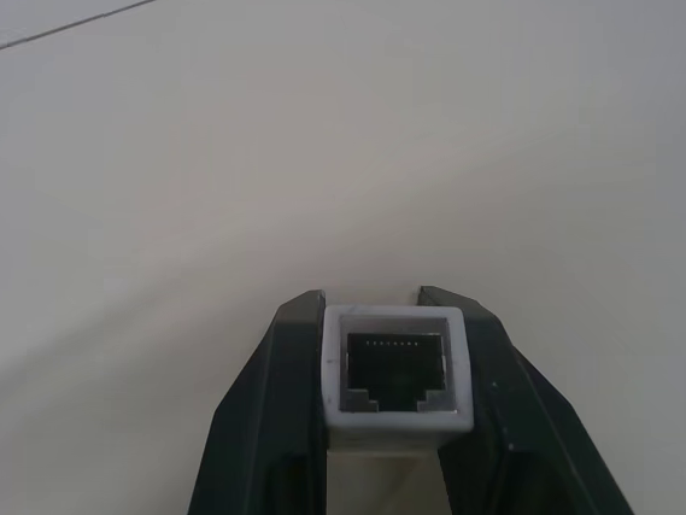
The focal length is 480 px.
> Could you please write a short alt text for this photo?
A black two-fingered gripper holds a small white network-style coupler above a plain pale surface.
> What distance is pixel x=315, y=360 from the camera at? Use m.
0.069 m
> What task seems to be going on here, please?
Picking up or moving a small part
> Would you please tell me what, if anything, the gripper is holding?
The gripper is holding a small white boxy coupler with a dark socket between its two fingers.
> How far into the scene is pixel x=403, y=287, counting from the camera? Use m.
0.105 m
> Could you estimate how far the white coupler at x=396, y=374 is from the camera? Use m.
0.068 m
